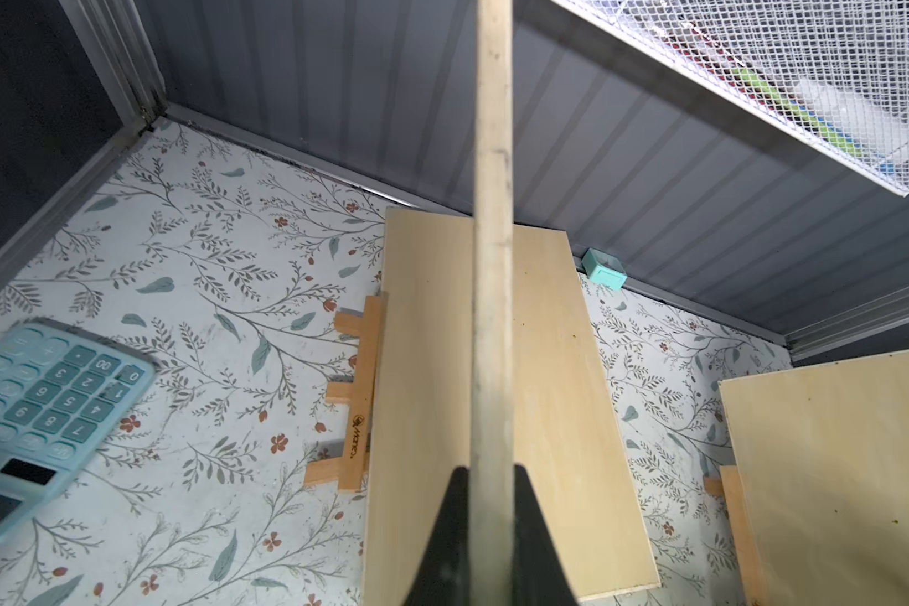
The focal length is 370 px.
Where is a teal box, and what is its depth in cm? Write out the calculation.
Pixel: (606, 272)
Edge pixels: (581, 260), (626, 278)
Span in the image = sqrt((626 - 581)^2 + (278 - 260)^2) = 48 px
Physical span: about 7.6 cm
Depth = focal length * physical span / span in the image = 370 * 7.6 / 48 = 58.6 cm
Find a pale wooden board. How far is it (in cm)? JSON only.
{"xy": [569, 445], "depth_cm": 42.1}
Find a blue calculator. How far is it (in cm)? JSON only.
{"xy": [49, 390], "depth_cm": 32.2}
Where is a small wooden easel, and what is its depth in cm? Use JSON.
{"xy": [344, 469], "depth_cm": 34.5}
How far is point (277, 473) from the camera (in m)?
0.365
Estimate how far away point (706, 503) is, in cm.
50.9
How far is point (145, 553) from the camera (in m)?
0.310
